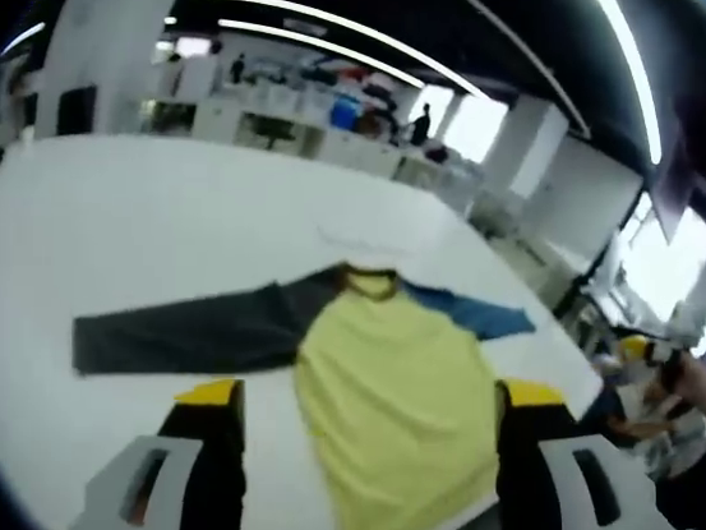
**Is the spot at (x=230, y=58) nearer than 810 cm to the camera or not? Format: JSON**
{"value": true}

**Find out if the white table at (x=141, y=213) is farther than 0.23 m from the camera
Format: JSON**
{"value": true}

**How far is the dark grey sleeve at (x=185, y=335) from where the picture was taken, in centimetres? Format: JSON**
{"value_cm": 28.7}

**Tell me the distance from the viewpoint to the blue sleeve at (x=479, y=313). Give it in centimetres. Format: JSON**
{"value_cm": 56.4}

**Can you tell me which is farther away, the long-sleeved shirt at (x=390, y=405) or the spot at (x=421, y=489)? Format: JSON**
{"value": "long-sleeved shirt at (x=390, y=405)"}

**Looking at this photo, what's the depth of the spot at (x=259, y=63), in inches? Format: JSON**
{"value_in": 191.1}

